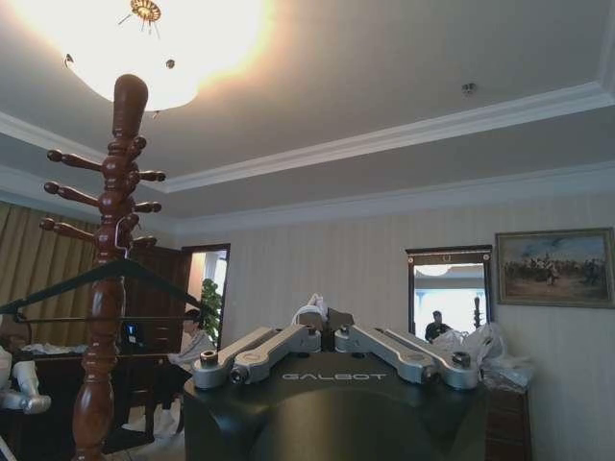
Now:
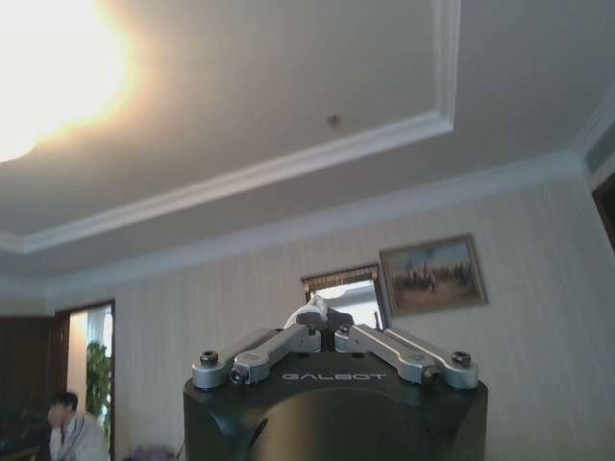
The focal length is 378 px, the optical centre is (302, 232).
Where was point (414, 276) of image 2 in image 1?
[532, 265]
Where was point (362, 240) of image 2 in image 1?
[478, 220]
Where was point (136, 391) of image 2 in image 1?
[241, 328]
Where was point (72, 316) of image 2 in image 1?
[194, 254]
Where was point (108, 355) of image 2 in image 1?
[218, 293]
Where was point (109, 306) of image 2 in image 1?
[224, 251]
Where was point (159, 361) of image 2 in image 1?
[262, 305]
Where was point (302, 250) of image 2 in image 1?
[411, 222]
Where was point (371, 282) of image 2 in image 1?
[481, 265]
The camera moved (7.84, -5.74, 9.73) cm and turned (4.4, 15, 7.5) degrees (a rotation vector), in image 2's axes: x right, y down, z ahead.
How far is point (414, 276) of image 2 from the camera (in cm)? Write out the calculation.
In image 1: (532, 265)
Lens distortion: small
Corrected for the turn = (532, 265) rotated by (-4.4, -15, -7.5) degrees = (418, 268)
Disparity in y = 268 − 276 = -8 px, too small to triangulate
Depth ≈ 334.2 cm
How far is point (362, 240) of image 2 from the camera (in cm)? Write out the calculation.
In image 1: (478, 220)
Lens distortion: small
Corrected for the turn = (478, 220) rotated by (-4.4, -15, -7.5) degrees = (368, 234)
Disparity in x = 368 − 362 = 6 px, too small to triangulate
Depth ≈ 358.5 cm
